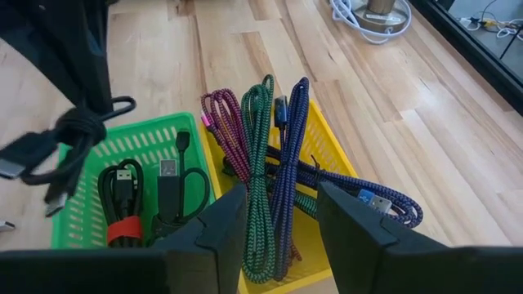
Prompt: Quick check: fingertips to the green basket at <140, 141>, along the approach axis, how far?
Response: About 138 mm

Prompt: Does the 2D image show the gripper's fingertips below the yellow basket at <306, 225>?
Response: No

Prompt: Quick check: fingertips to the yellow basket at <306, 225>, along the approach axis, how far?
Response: About 107 mm

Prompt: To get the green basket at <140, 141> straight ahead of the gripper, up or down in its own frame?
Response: Down

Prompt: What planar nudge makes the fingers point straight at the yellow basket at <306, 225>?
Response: Right by 32 mm, down by 96 mm

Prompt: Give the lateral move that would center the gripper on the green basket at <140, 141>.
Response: Left by 122 mm

